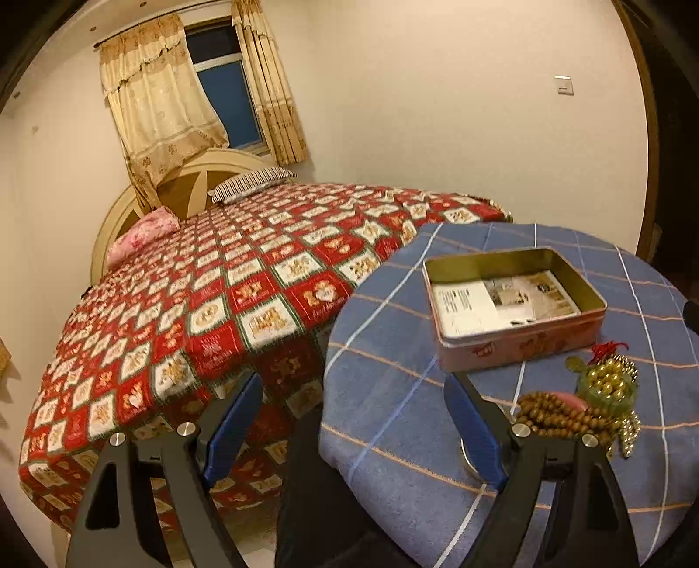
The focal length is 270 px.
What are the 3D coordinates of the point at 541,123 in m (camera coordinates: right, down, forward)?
(0.950, -0.894, 0.869)

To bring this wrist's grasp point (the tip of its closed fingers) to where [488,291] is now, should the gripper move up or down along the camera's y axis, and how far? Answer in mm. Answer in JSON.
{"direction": "up", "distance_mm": 48}

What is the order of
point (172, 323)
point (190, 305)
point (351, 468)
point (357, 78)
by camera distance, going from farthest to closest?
1. point (357, 78)
2. point (190, 305)
3. point (172, 323)
4. point (351, 468)

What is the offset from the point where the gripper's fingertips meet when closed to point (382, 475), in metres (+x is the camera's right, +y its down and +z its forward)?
(0.022, 0.090, 0.032)

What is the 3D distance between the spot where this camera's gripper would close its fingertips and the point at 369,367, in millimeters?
134

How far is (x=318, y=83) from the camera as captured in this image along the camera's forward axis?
6.134ft

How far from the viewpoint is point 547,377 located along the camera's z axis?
0.664 ft

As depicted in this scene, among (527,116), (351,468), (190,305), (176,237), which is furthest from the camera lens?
(176,237)

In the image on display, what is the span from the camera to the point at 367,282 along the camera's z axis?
395 mm

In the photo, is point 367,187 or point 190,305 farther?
point 367,187

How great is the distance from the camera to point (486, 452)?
66 millimetres

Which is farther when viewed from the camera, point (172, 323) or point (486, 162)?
point (486, 162)

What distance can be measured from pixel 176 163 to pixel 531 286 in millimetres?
2228

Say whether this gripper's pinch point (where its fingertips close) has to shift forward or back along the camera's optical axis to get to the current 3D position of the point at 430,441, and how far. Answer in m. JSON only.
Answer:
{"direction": "forward", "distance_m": 0.051}

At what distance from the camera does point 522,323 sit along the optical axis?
0.872 ft

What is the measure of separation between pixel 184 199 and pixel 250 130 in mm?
813

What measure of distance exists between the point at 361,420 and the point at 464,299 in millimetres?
207

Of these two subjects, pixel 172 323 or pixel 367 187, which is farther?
pixel 367 187

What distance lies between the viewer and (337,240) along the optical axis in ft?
1.770

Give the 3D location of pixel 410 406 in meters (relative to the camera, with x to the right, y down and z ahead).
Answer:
(0.050, 0.090, 0.214)

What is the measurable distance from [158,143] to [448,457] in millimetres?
2310

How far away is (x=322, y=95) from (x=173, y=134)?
1.379 m

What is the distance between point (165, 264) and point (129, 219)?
1238 mm

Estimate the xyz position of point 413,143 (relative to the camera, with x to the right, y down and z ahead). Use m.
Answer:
(0.440, -1.128, 1.650)

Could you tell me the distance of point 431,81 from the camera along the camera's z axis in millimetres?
1212

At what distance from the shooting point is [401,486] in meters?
0.153

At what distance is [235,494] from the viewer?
18.79 inches
